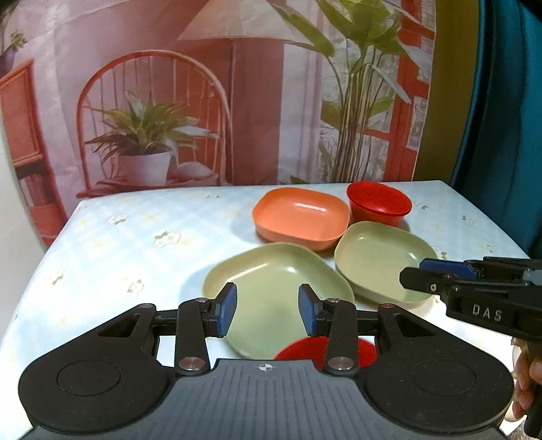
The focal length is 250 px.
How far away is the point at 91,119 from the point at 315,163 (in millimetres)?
576

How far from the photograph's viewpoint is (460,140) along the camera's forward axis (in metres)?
0.614

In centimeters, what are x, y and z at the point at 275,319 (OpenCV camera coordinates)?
(1.0, 10.0, 26.1)

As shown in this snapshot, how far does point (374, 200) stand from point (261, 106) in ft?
1.021

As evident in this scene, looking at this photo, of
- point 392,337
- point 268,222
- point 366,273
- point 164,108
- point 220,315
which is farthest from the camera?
point 164,108

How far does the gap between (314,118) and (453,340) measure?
0.561 meters

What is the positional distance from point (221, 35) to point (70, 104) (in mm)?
407

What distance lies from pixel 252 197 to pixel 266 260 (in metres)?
0.203

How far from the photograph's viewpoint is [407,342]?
62 mm

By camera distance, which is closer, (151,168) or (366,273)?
(366,273)

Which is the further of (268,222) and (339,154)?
(339,154)

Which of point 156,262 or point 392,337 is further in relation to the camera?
point 156,262

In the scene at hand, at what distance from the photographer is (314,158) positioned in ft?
1.963

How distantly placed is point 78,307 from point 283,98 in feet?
1.785

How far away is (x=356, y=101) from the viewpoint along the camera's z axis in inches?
20.20

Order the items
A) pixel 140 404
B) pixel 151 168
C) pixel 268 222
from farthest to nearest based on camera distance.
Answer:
pixel 151 168 → pixel 268 222 → pixel 140 404

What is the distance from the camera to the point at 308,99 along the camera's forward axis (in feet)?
1.673

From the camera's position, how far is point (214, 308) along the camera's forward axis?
0.097 metres

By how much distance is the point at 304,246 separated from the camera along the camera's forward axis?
319 mm

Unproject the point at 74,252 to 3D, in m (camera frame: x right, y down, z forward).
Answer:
(-0.327, 0.045, 0.339)

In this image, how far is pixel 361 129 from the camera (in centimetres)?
55.4

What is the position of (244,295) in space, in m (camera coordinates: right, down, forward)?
(-0.026, 0.080, 0.286)

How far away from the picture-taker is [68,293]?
0.882ft
